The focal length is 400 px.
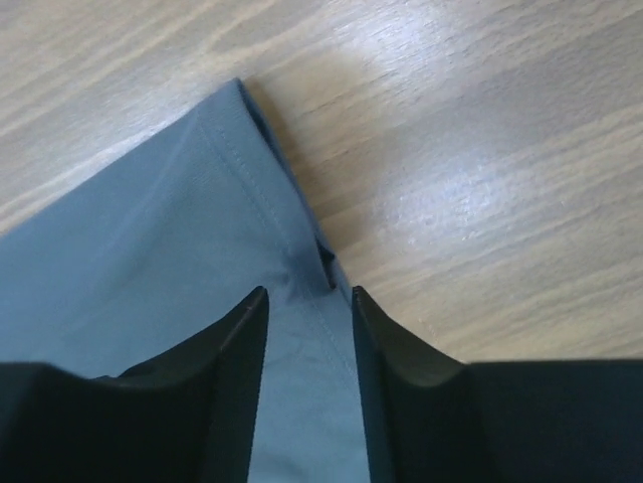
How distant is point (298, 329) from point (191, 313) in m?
0.052

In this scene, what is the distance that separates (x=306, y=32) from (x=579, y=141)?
11.5 cm

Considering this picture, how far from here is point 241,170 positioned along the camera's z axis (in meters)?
0.163

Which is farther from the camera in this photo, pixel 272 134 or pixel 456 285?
pixel 456 285

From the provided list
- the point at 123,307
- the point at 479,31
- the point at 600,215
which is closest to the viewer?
the point at 479,31

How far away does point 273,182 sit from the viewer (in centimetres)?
16.1

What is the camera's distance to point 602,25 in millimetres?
142

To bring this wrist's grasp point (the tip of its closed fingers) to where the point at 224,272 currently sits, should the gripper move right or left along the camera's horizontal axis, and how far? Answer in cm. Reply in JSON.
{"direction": "left", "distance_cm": 4.0}

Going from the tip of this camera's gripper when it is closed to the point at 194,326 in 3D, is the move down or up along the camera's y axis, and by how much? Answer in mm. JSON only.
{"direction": "down", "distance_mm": 20}

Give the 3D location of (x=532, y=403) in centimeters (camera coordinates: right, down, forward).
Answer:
(1.7, 1.3, 3.1)

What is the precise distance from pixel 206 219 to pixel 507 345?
0.504 ft

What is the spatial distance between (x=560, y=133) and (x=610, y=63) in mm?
29

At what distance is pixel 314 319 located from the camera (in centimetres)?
18.8

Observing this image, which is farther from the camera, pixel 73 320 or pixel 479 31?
pixel 73 320

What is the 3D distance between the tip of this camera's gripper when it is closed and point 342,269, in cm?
3.4

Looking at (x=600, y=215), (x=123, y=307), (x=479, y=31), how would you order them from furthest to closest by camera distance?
(x=123, y=307) > (x=600, y=215) > (x=479, y=31)

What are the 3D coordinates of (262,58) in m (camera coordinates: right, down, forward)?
(-0.023, -0.070, 0.149)

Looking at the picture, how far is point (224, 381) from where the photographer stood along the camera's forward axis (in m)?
0.085

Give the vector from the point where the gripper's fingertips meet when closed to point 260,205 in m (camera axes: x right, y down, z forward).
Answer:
(-0.021, -0.036, 0.019)

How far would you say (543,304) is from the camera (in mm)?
182

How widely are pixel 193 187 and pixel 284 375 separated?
0.103m

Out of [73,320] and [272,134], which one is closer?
[272,134]

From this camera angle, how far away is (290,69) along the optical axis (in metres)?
0.150

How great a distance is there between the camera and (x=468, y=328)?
0.615 feet

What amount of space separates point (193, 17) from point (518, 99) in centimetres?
12.7

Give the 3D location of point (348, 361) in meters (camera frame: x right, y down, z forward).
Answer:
(0.012, 0.059, 0.196)

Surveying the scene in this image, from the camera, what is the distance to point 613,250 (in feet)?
0.562
